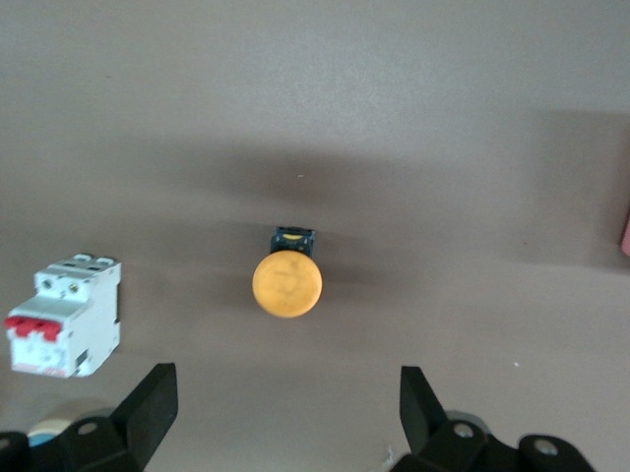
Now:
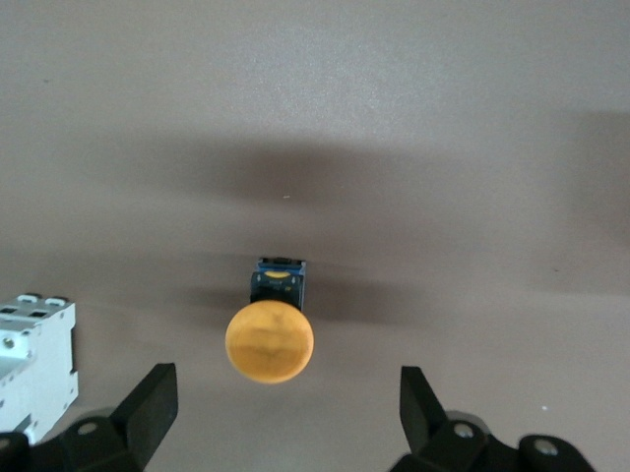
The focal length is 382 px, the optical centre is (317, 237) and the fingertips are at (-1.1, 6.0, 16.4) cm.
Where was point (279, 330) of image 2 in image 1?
[295, 273]
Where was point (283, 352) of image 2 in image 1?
[297, 291]
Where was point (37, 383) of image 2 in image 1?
[93, 324]
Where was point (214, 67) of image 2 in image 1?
[244, 67]
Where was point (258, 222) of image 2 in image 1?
[276, 197]
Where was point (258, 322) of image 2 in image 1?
[279, 266]
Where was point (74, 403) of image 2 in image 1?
[116, 349]
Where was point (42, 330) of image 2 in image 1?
[98, 281]
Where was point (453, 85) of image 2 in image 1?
[439, 85]
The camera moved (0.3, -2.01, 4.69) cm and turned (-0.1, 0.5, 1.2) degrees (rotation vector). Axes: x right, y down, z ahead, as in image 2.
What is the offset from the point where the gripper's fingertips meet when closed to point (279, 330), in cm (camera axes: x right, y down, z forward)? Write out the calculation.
Match in image 1: (295, 273)
Lens distortion: small
Corrected for the turn = (295, 273) rotated by (0.1, -0.5, -1.2) degrees = (292, 273)
Disparity in y = 273 - 330 = -57 px
Pixels from centre = 273 - 237 = 36 px
Depth = (focal length * move down - pixels from centre * move ahead) / disparity = (382 * (-2.01) - 36 * 4.69) / (-57) = (-767.82 - 168.84) / (-57) = -936.66 / (-57) = 16.4 cm
Right of the camera = (x - centre x) * depth / focal length = (279 - 317) * 16.4 / 382 = -1.6 cm
Down from the camera = (y - centre y) * depth / focal length = (330 - 237) * 16.4 / 382 = 4.0 cm
Offset = (right, down, depth) - fingertips = (-1.6, 4.0, 16.4) - (-1.1, 6.0, 16.4) = (-0.5, -2.0, 0.0) cm
Between the fingers? no
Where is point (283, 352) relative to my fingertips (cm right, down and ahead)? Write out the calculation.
Match in image 1: (297, 291)
Lens distortion: small
Corrected for the turn = (297, 291) rotated by (0.1, -0.5, -1.2) degrees = (295, 291)
Disparity in y = 291 - 352 = -61 px
Pixels from centre = 291 - 237 = 54 px
Depth = (focal length * move down - pixels from centre * move ahead) / disparity = (382 * (-2.01) - 54 * 4.69) / (-61) = (-767.82 - 253.26) / (-61) = -1021.08 / (-61) = 16.7 cm
Right of the camera = (x - centre x) * depth / focal length = (283 - 317) * 16.7 / 382 = -1.5 cm
Down from the camera = (y - centre y) * depth / focal length = (352 - 237) * 16.7 / 382 = 5.0 cm
Offset = (right, down, depth) - fingertips = (-1.5, 5.0, 16.7) - (-1.1, 6.0, 16.4) = (-0.4, -1.0, 0.3) cm
Between the fingers? yes
